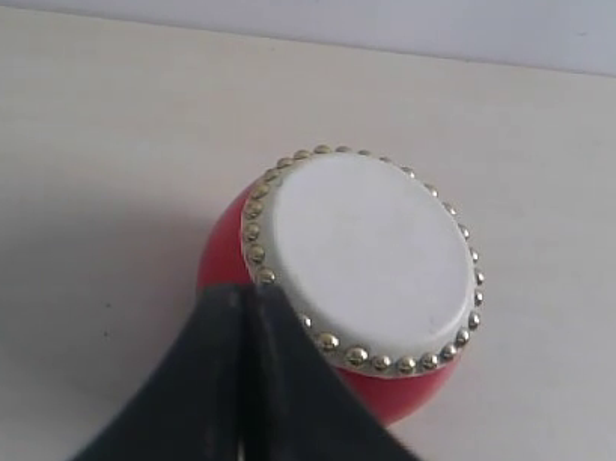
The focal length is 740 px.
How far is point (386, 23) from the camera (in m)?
0.61
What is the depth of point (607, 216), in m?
0.58
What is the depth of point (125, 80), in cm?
52.8
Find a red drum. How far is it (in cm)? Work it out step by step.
Position in the image: (371, 256)
Endpoints: (247, 187), (465, 345)
Apparent size = √((465 - 247)² + (345 - 187)²) = 269 px
True size ≈ 12.6 cm
Depth = focal length · true size / apparent size = 740 · 12.6 / 269 = 34.7 cm
